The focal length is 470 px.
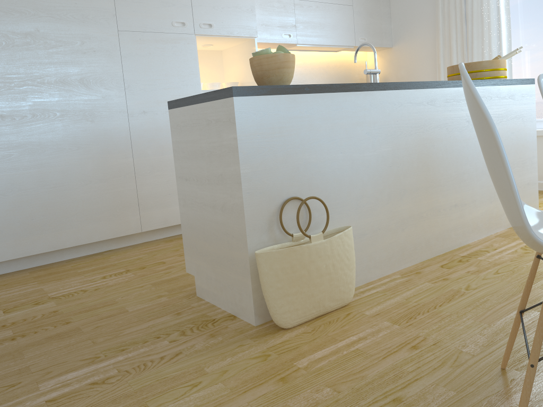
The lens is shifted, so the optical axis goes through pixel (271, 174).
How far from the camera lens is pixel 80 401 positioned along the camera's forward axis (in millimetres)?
1443

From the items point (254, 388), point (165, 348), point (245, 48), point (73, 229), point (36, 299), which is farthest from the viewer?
point (245, 48)

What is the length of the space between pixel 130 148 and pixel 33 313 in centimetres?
142

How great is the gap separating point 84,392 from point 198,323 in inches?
21.6

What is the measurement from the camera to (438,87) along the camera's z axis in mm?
2538

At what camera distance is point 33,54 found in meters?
2.99

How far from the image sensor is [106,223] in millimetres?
3294

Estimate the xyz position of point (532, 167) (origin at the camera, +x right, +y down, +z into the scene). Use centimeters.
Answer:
(177, -5, 319)

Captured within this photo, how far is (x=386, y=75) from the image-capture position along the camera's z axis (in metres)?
5.45

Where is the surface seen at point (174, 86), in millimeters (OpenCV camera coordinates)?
(-736, -668, 3567)

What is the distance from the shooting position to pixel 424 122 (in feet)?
8.12

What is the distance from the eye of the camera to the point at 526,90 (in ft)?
10.2

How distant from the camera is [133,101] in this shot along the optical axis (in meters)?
3.38

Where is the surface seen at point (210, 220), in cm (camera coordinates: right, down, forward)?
(-27, 21, 207)

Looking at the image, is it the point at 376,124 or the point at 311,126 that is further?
the point at 376,124

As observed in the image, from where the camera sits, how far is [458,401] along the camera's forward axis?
127 cm

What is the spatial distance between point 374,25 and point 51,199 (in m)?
3.75

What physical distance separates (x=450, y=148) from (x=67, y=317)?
2148 millimetres

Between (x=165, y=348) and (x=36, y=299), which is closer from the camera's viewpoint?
(x=165, y=348)

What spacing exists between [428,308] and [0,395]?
157 centimetres

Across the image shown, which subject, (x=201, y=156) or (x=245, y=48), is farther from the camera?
(x=245, y=48)

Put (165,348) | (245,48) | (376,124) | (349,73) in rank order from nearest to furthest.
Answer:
(165,348) < (376,124) < (245,48) < (349,73)

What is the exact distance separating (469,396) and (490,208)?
183cm
